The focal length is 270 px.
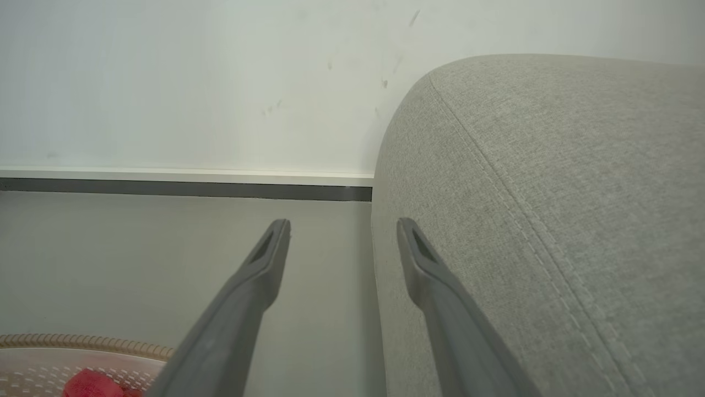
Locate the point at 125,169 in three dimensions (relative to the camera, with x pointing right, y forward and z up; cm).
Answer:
(-47.4, 54.5, 10.2)

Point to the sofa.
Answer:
[523,193]

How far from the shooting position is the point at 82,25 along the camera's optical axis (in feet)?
1.222

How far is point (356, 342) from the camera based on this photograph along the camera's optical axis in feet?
1.275

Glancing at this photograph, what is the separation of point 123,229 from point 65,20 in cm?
35.2

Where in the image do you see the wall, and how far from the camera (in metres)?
(193,82), 0.433 metres

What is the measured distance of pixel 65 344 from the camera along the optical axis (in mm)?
239

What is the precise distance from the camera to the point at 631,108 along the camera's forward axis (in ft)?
0.487

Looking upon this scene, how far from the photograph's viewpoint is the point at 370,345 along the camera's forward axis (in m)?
0.384

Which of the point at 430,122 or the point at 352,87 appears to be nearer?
the point at 430,122

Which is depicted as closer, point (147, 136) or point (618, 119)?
point (618, 119)

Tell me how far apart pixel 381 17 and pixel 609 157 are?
368mm

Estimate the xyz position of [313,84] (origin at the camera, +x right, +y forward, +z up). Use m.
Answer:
(-0.064, 0.436, 0.219)

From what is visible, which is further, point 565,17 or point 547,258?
point 565,17

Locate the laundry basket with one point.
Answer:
(82, 342)

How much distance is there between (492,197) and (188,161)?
57.5 centimetres

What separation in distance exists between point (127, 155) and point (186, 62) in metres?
0.252

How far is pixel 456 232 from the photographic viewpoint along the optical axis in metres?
0.152

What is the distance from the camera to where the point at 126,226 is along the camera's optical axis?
0.518 m

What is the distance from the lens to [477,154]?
0.164m
